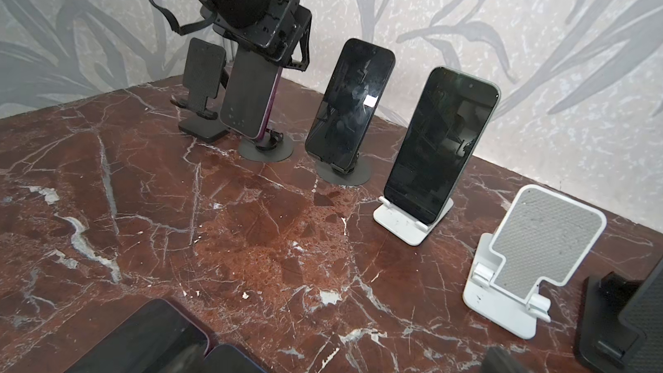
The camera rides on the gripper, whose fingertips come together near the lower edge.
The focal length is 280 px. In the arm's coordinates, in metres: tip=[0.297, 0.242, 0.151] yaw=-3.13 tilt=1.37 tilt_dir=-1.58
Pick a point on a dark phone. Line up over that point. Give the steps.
Dark phone: pixel (250, 96)
Going straight down, the gripper lands: below the image
Error right in the image ≈ -0.118 m
Error up in the image ≈ 0.318 m
Image right, in the arm's axes = (cos(yaw), sin(yaw)) = (cos(-3.13), sin(-3.13)) = (-1.000, -0.012)
Image up, in the arm's axes = (-sin(yaw), cos(yaw)) = (0.012, -1.000)
Move = error right * image right + error up * image up = -0.118 * (-1.000, -0.012) + 0.318 * (0.012, -1.000) = (0.122, -0.317) m
Goal = tip + move = (0.297, 0.242) + (0.122, -0.317) = (0.419, -0.075) m
Distance to move = sqrt(0.122^2 + (-0.317)^2) = 0.340 m
Lined up already (within 0.02 m)? 0.340 >= 0.02, so no
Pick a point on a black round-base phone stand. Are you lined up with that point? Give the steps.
Black round-base phone stand: pixel (266, 149)
Going straight down, the gripper lands: below the image
Error right in the image ≈ -0.106 m
Error up in the image ≈ 0.334 m
Image right, in the arm's axes = (cos(yaw), sin(yaw)) = (cos(-3.13), sin(-3.13)) = (-1.000, -0.012)
Image up, in the arm's axes = (-sin(yaw), cos(yaw)) = (0.012, -1.000)
Move = error right * image right + error up * image up = -0.106 * (-1.000, -0.012) + 0.334 * (0.012, -1.000) = (0.110, -0.333) m
Goal = tip + move = (0.297, 0.242) + (0.110, -0.333) = (0.407, -0.091) m
Distance to move = sqrt(0.110^2 + (-0.333)^2) = 0.351 m
Lined up (within 0.02 m)? 0.351 >= 0.02, so no
